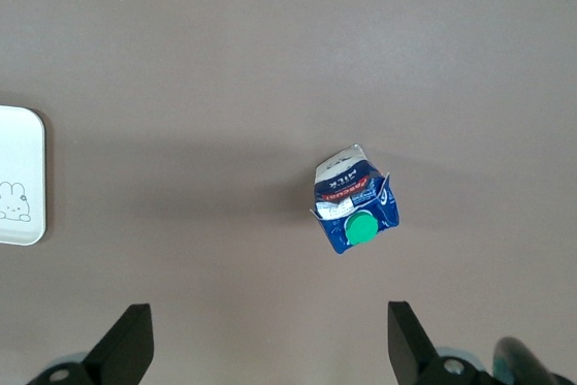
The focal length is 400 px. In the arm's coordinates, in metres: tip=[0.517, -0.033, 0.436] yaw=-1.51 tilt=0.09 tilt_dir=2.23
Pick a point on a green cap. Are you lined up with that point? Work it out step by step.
Green cap: at (361, 226)
Where the gripper would land: (308, 154)
Error right in the picture: about 0.060 m
Error up in the picture: about -0.042 m
Picture right, in the arm's axes = (cos(yaw), sin(yaw)) = (cos(-1.51), sin(-1.51)) = (0.061, -0.998)
Picture up, in the arm's axes = (-sin(yaw), cos(yaw)) = (0.998, 0.061)
Move = error right * picture right + error up * picture up = 0.060 * (0.061, -0.998) + (-0.042) * (0.998, 0.061) = (-0.038, -0.062) m
New position = tip + move = (0.517, -0.033) + (-0.038, -0.062) = (0.479, -0.095) m
Length of the move = sqrt((-0.038)^2 + (-0.062)^2) = 0.073 m
Lined up (within 0.02 m)? 0.073 >= 0.02, so no
